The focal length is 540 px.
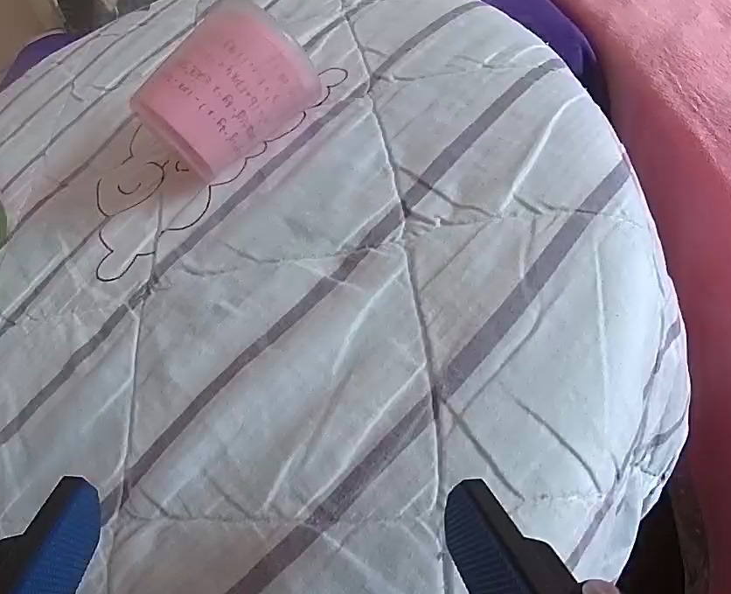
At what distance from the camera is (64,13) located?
87.8cm

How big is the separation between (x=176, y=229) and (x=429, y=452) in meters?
0.15

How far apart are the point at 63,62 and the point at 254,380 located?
0.40 metres

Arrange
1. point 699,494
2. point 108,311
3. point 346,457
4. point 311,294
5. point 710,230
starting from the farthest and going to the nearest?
1. point 699,494
2. point 710,230
3. point 108,311
4. point 311,294
5. point 346,457

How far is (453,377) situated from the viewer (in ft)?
0.54

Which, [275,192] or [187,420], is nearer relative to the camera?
[187,420]

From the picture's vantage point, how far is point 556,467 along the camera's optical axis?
0.481ft

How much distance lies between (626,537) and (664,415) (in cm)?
6.7

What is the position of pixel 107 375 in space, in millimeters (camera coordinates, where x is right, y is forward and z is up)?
(-102, 196, -31)

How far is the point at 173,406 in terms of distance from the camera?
0.18m

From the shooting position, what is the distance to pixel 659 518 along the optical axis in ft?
1.83

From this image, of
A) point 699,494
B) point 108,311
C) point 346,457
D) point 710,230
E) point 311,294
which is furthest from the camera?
point 699,494

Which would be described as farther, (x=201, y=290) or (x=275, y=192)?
(x=275, y=192)

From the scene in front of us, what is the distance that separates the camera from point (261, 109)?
22.3 centimetres

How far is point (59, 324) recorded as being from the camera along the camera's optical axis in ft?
0.72

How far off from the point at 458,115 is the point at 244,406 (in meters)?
0.15

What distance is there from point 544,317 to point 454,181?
69mm

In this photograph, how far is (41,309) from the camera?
0.23m

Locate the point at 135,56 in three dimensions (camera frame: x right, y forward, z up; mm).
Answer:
(-166, 355, 188)

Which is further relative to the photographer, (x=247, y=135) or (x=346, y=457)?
(x=247, y=135)

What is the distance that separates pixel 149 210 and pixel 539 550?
0.23 m

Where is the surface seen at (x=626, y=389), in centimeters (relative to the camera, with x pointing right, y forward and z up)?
(8.7, 16.2, -2.8)

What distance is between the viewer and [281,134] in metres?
0.25
